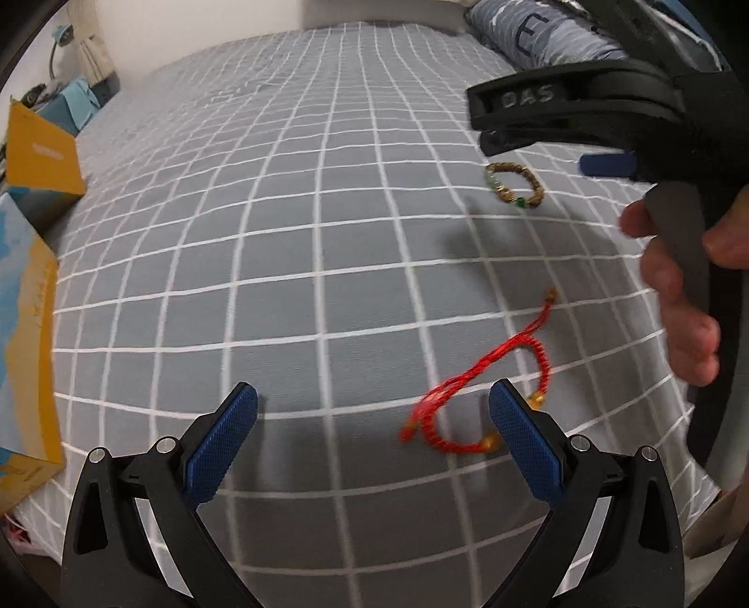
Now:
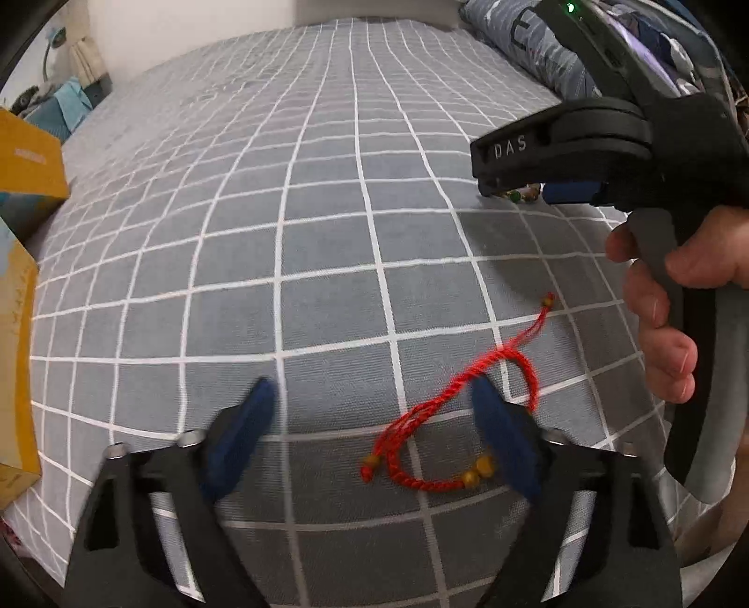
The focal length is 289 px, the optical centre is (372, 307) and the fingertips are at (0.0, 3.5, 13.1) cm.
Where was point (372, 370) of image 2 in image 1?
[405, 350]
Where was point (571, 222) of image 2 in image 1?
[573, 225]
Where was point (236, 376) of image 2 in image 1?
[280, 357]
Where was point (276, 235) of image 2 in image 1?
[313, 235]
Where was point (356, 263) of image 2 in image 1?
[386, 262]
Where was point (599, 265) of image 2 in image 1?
[596, 267]
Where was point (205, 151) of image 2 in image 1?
[231, 153]
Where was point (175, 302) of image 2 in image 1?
[217, 294]
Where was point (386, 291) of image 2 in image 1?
[414, 285]
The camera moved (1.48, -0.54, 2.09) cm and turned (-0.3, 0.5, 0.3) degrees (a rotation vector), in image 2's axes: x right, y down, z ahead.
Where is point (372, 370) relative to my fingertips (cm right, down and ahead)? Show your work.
In image 1: (405, 350)
Lens distortion: small
With the camera's turn undone = (405, 350) rotated by (0.3, -0.5, -0.3) degrees = (403, 348)
Parallax in x = 403 - 372 = 31 px
Pixels from centre = 403 - 372 = 31 px
Depth = (focal length * move right - pixels from centre * move ahead) / parallax = (289 * 1.48 - 31 * 2.09) / 31 = (427.72 - 64.79) / 31 = 362.93 / 31 = 11.7 cm
Right of the camera = (x - centre x) * depth / focal length = (372 - 372) * 11.7 / 289 = 0.0 cm
Down from the camera = (y - centre y) * depth / focal length = (370 - 307) * 11.7 / 289 = 2.6 cm
Offset = (right, down, depth) - fingertips = (0.0, 2.6, 11.7) - (0.0, 3.5, 13.1) = (0.0, -0.9, -1.4) cm
Between the fingers? maybe
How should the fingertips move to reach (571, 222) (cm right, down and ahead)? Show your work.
In image 1: (573, 225)
Lens distortion: too large to triangulate
Depth by eye: about 16.8 cm
Right of the camera: about 14.6 cm
Down from the camera: about -6.2 cm
Offset = (right, down, depth) - fingertips = (14.6, -6.2, 16.8) - (0.0, 3.5, 13.1) = (14.6, -9.7, 3.7) cm
Between the fingers? no
